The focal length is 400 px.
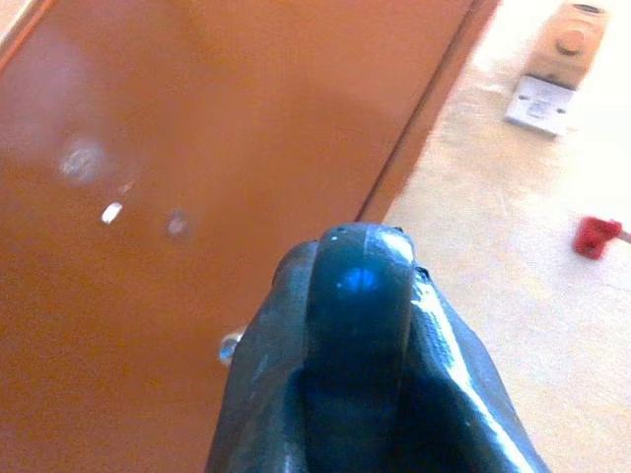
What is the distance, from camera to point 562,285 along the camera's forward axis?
1.996ft

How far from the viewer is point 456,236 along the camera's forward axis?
2.128ft

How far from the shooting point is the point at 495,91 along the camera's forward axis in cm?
70.4

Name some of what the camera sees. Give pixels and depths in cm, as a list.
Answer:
- wall switch (540, 98): 68.7 cm

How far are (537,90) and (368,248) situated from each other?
775mm

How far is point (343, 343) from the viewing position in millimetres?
58

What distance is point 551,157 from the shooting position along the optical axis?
662 millimetres

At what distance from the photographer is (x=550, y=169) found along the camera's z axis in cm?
65.8

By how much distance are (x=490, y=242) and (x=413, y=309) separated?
630mm

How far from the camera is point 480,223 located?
649mm

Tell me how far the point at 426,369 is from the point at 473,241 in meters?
0.63

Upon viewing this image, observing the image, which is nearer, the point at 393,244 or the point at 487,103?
the point at 393,244

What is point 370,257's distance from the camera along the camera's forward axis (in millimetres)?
61

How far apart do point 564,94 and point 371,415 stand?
79.7 centimetres

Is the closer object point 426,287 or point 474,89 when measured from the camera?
point 426,287

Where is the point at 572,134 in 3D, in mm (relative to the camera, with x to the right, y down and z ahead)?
(428, -163, 665)

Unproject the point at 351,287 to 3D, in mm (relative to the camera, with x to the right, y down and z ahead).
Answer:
(5, 8, 59)
